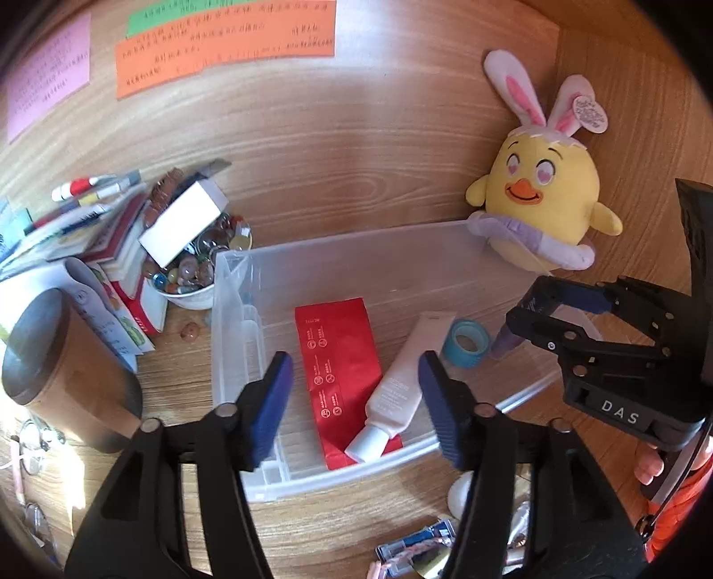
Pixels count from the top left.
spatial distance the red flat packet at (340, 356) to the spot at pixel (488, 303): 6.7 inches
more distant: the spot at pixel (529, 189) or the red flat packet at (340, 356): the spot at pixel (529, 189)
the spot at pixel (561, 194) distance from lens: 8.4 inches
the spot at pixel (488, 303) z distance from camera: 10.5 inches
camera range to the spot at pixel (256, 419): 2.8 inches
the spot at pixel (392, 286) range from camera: 10.4 inches
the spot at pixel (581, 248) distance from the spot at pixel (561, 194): 2.5 inches
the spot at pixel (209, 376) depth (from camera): 7.7 inches
